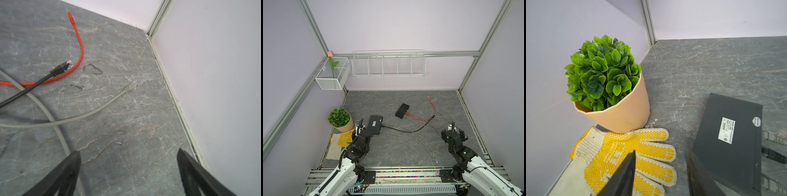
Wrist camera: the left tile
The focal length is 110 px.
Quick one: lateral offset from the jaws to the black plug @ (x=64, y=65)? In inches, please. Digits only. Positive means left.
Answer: 4.7
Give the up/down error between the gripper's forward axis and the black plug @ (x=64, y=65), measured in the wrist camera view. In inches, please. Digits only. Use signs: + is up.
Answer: 1.5
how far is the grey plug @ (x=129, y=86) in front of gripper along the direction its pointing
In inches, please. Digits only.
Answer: 7.9
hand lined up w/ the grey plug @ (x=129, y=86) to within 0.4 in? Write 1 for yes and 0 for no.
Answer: 0
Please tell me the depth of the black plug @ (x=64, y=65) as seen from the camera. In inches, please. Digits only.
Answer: 8.3
